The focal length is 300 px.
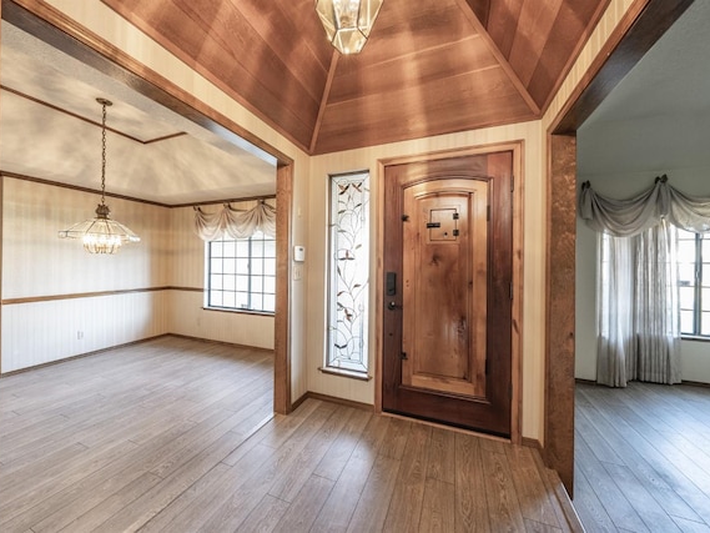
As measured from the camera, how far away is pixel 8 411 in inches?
101

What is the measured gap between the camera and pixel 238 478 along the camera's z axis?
182 centimetres

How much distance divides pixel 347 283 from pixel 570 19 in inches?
87.0

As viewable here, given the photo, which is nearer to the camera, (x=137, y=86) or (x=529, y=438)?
(x=137, y=86)

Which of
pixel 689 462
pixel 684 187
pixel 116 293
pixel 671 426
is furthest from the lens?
pixel 116 293

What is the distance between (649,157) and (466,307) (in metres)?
2.96

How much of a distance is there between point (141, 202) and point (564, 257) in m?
5.91

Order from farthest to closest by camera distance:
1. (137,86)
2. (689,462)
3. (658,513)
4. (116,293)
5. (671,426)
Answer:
(116,293) > (671,426) > (689,462) > (658,513) > (137,86)

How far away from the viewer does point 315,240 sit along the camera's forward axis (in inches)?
114

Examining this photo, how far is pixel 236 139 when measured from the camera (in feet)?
6.90

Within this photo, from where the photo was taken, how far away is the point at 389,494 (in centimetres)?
174

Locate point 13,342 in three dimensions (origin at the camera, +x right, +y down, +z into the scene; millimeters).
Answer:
(-4150, 925, 3472)

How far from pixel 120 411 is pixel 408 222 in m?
3.09

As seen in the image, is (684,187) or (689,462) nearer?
(689,462)

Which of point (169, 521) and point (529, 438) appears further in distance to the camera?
point (529, 438)

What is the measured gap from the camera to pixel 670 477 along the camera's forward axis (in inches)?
83.5

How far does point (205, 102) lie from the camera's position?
178 centimetres

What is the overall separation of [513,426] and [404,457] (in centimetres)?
85

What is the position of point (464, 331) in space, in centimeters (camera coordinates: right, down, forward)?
(87, 52, 243)

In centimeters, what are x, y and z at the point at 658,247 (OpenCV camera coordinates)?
(363, -22, 376)

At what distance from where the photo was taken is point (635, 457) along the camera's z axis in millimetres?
2328

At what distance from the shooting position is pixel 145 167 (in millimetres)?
4162

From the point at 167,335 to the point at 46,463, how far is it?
3.77 m
